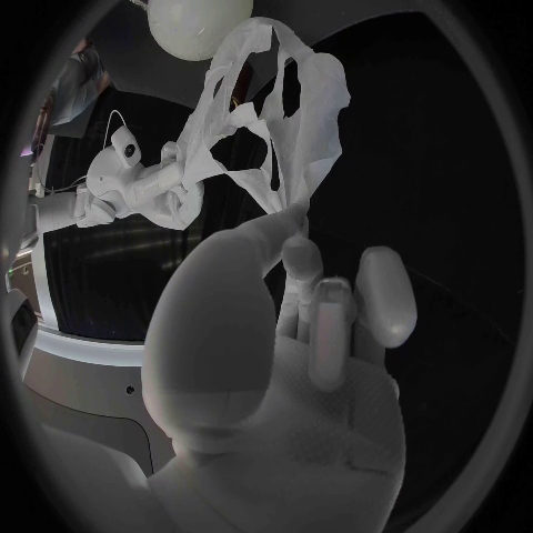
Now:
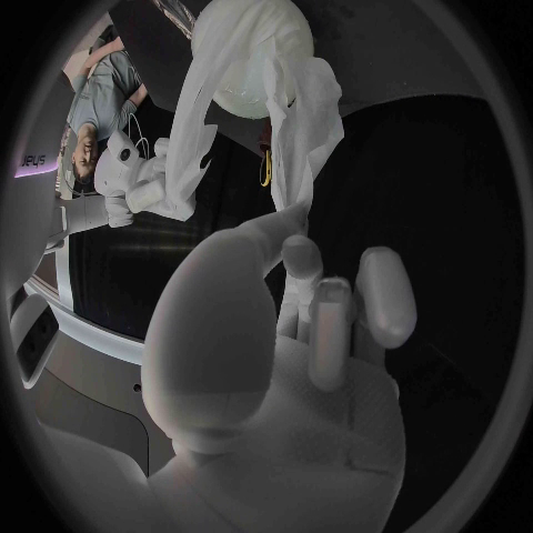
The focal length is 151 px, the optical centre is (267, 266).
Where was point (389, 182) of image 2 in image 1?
[353, 124]
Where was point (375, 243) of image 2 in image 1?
[345, 181]
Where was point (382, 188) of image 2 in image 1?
[347, 130]
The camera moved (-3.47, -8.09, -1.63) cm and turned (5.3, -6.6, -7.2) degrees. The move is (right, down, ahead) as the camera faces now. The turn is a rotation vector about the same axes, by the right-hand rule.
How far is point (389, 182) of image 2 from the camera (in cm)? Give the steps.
Match in image 1: (353, 124)
Lens distortion: too large to triangulate
Depth: about 38.3 cm
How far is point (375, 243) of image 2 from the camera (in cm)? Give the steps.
Match in image 1: (345, 181)
Lens distortion: too large to triangulate
Depth: about 40.2 cm
